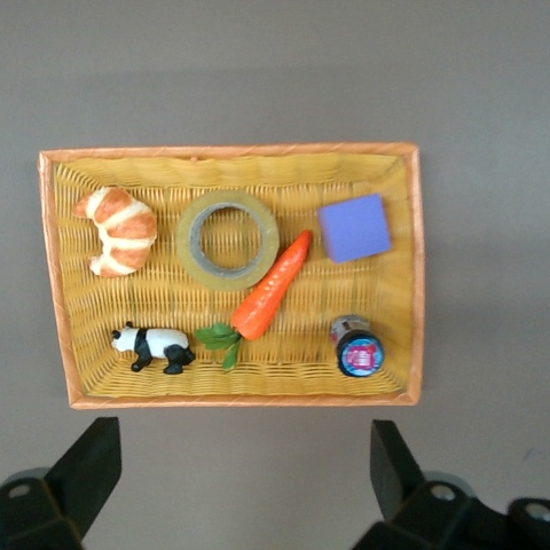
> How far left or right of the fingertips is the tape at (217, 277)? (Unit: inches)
left 2.0 in
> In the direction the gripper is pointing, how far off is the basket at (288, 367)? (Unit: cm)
37.1 cm
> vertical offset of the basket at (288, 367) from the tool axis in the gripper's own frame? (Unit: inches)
down 3.0 in
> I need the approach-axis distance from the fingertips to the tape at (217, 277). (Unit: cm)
32.5 cm
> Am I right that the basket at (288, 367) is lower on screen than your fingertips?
no
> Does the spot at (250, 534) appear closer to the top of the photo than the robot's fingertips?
no
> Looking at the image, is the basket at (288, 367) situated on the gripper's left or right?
right
